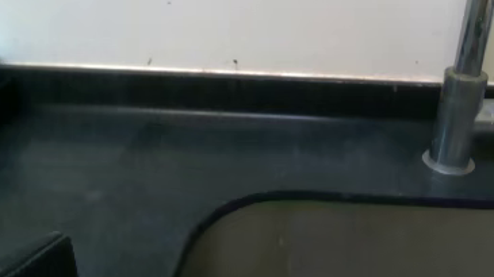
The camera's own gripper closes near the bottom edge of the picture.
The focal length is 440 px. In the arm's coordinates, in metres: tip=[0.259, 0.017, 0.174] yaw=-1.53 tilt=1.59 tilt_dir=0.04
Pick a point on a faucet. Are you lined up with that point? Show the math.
Faucet: pixel (474, 41)
Spot straight below the gripper: below the picture
Offset right in the picture: about 0.151 m
Offset up in the picture: about 0.297 m
Picture right, in the arm's axes = (cos(yaw), sin(yaw)) = (cos(-1.53), sin(-1.53)) = (0.041, -0.999)
Picture up, in the arm's axes = (-sin(yaw), cos(yaw)) = (0.999, 0.041)
Move = offset right * picture right + offset up * picture up = 0.151 * (0.041, -0.999) + 0.297 * (0.999, 0.041) = (0.303, -0.139) m
Target = tip + move = (0.259, 0.017) + (0.303, -0.139) = (0.562, -0.122) m
Length of the move = sqrt(0.303^2 + (-0.139)^2) = 0.333 m
Lined up (within 0.02 m)? 0.333 >= 0.02, so no
